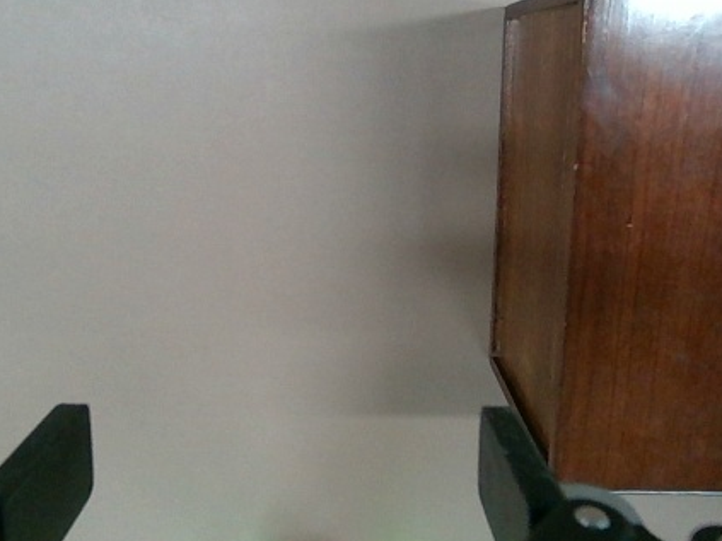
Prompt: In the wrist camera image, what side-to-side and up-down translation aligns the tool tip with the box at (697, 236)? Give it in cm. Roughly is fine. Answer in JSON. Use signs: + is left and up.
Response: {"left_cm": -25, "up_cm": 1}

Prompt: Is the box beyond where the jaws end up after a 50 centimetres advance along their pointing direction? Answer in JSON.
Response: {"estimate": false}

